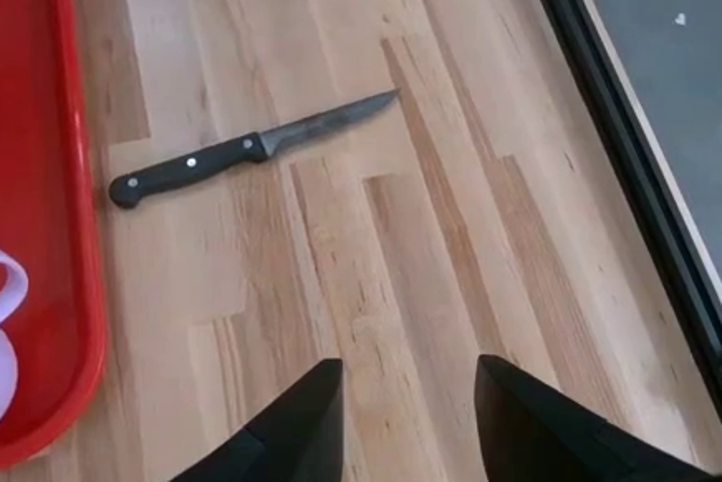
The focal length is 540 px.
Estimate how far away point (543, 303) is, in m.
0.359
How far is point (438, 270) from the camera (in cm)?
36.0
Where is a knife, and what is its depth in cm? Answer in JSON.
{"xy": [255, 146], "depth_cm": 36.3}
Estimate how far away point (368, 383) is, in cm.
33.4
